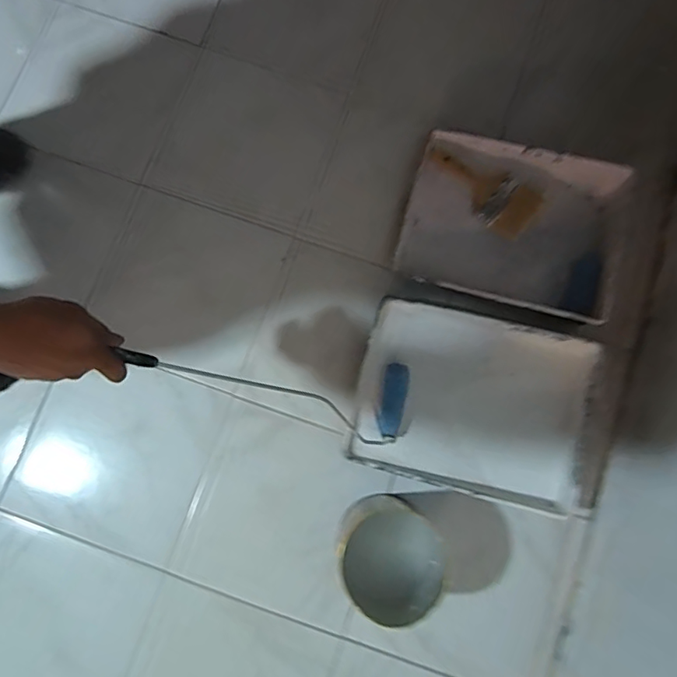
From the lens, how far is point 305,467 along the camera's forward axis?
87.9 centimetres

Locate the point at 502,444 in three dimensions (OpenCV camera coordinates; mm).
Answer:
(273, 177, 870)

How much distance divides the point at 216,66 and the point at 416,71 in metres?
0.398

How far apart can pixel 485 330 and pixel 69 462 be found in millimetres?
752

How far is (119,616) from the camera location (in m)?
0.856

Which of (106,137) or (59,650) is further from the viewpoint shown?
(106,137)

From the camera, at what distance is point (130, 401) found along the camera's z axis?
915 millimetres

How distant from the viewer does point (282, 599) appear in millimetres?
844

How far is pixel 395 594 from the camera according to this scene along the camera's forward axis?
0.780 m

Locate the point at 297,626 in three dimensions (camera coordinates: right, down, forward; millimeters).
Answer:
(-66, 463, 842)

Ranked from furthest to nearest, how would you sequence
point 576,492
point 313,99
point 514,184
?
point 313,99 → point 514,184 → point 576,492

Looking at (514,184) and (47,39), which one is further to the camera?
(47,39)

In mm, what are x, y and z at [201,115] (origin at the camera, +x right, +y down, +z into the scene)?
(-266, -432, 1013)

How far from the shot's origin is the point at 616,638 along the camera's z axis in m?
0.752

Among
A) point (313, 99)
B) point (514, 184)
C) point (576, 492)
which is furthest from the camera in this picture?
point (313, 99)

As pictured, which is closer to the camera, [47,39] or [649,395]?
[649,395]

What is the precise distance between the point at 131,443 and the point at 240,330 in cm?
27.2

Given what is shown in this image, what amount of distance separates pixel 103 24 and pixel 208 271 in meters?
0.571

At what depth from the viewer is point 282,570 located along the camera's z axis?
2.801ft

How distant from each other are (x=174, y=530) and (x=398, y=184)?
737 mm

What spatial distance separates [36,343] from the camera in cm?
49.1

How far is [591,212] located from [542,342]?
306 millimetres

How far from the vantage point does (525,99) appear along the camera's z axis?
1.014m
